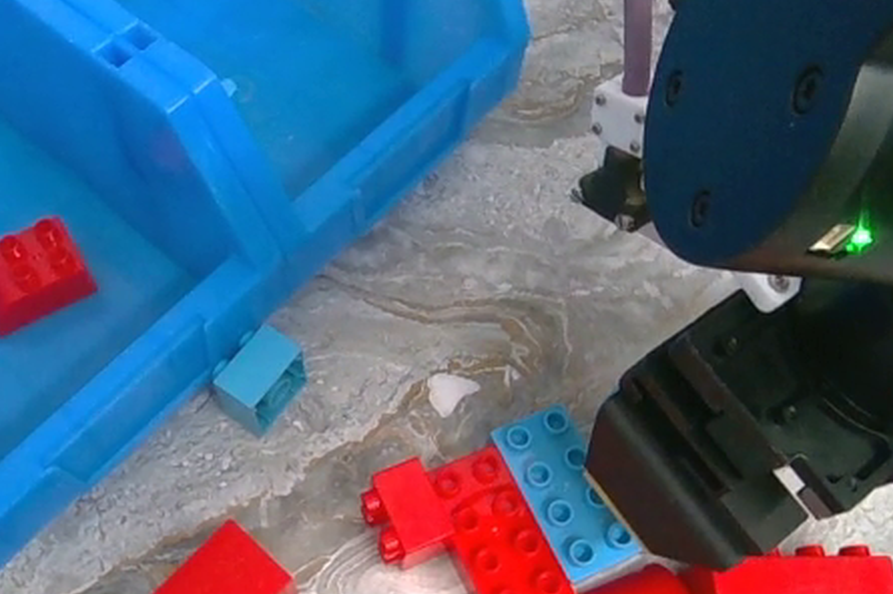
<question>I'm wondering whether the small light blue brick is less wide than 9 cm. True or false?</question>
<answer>True.</answer>
